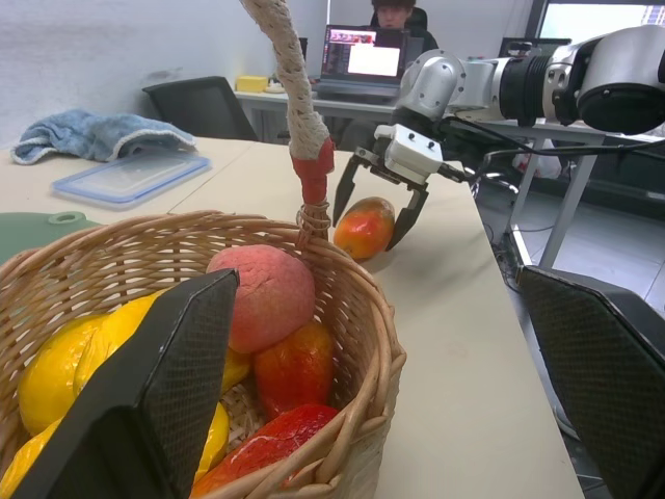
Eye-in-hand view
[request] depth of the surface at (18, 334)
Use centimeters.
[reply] Relative to the camera, the surface at (18, 334) sits at a depth of 21.5 cm.
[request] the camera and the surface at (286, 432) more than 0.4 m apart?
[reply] nope
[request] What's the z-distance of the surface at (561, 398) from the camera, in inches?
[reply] The z-distance from the camera to the surface at (561, 398) is 3.3 in.
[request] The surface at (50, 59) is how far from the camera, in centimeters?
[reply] The camera is separated from the surface at (50, 59) by 89.3 cm.
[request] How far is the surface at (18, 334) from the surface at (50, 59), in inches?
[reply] The direct distance between the surface at (18, 334) and the surface at (50, 59) works out to 36.7 in.
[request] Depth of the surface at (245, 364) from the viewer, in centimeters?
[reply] Looking through the camera, the surface at (245, 364) is about 24.4 cm away.
